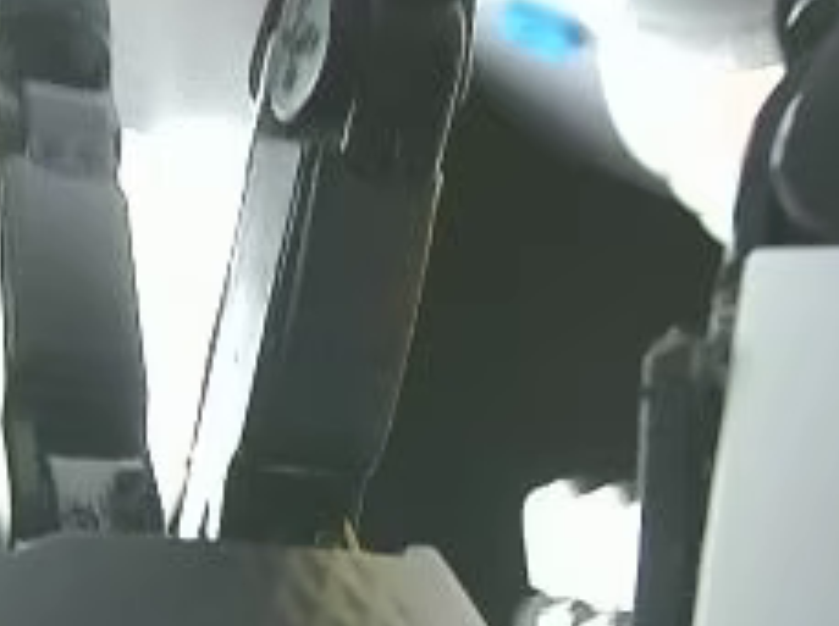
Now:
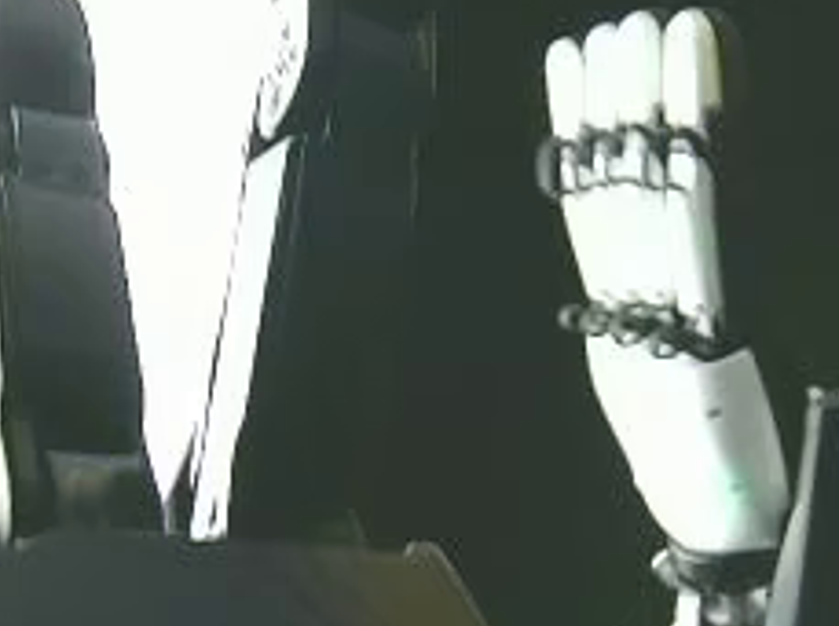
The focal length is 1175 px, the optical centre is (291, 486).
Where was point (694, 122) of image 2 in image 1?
[636, 606]
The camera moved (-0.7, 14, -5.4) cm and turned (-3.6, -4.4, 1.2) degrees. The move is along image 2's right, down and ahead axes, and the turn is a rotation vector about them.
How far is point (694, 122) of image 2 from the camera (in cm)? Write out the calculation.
Same point in image 1: (636, 606)
Lens distortion: small
Without the rotation = (636, 606) rotated by (3.6, 4.4, -1.2) degrees = (737, 526)
Shift in y = 526 - 122 = 404 px
Pixels from centre = 526 - 486 = 40 px
Depth = (focal length * move down - pixels from centre * move ahead) / shift = (1175 * 14 - 40 * (-5.4)) / 404 = (16450 - (-216)) / 404 = 16666 / 404 = 41.3 cm
